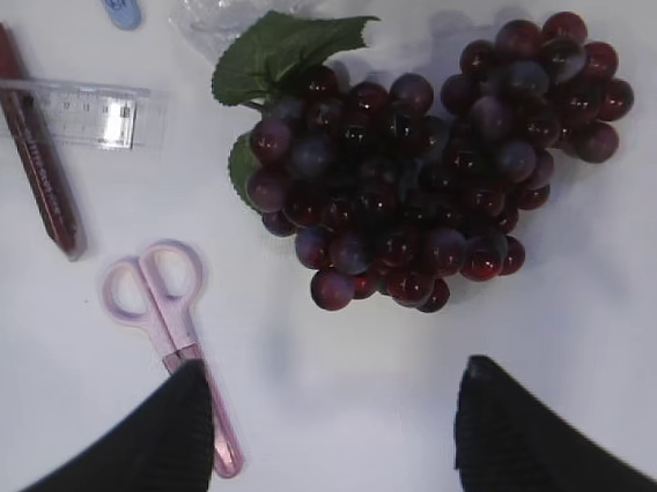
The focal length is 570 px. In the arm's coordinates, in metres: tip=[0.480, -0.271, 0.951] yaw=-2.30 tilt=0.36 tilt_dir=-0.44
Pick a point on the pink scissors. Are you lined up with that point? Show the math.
Pink scissors: pixel (162, 312)
Spot straight below the gripper: (355, 294)
Offset right in the image ≈ -0.099 m
Offset up in the image ≈ -0.017 m
Image right, in the arm's axes = (cos(yaw), sin(yaw)) = (cos(-2.30), sin(-2.30)) = (-0.666, -0.746)
Image up, in the arm's axes = (-sin(yaw), cos(yaw)) = (0.746, -0.666)
Move = offset right × image right + offset up × image up = -0.099 × (-0.666, -0.746) + (-0.017) × (0.746, -0.666) = (0.053, 0.085) m
New position = tip + move = (0.480, -0.271) + (0.053, 0.085) = (0.533, -0.186) m
Length of the move = √(0.053² + 0.085²) = 0.100 m
Lined up (within 0.02 m)? 0.100 ≥ 0.02, so no
